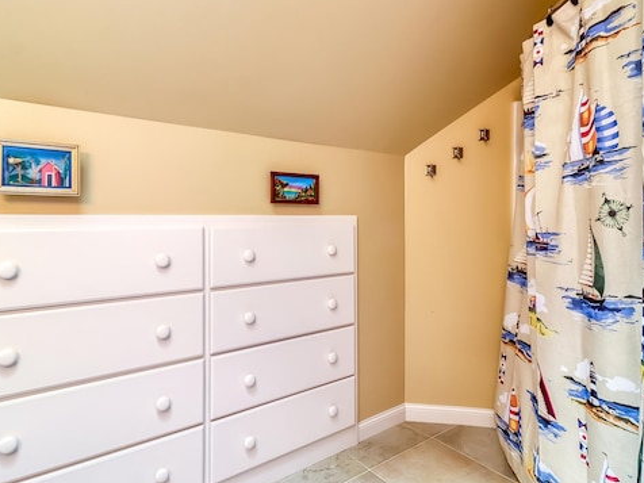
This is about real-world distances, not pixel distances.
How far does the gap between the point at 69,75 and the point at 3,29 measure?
0.18 meters

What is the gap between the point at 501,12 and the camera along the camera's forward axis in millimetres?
1636

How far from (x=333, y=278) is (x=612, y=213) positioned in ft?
3.73

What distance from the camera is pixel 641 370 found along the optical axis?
3.34ft

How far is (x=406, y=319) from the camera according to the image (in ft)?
7.34

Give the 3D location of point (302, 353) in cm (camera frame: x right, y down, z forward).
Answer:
(-10, 54, 176)

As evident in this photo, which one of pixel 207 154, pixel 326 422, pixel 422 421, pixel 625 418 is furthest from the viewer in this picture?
pixel 422 421

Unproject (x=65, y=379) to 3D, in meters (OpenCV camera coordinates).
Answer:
(-0.86, 0.46, 1.21)

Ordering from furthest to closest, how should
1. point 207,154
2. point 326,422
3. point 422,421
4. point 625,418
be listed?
point 422,421 → point 326,422 → point 207,154 → point 625,418

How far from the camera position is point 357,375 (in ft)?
6.55

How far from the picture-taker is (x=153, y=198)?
1.40 m

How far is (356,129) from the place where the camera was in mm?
1854

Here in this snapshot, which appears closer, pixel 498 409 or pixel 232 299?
pixel 232 299

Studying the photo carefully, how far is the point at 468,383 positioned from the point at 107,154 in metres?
2.17

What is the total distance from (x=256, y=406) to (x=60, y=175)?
3.91 ft

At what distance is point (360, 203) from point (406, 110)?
53 cm

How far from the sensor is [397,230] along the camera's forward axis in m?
2.18

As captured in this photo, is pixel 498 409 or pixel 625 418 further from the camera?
pixel 498 409

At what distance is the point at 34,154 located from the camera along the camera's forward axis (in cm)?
115

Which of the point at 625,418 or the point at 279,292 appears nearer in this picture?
the point at 625,418

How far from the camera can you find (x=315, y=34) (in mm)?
1376

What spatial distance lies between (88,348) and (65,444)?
32 cm

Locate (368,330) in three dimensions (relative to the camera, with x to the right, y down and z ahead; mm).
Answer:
(258, 500, 2051)
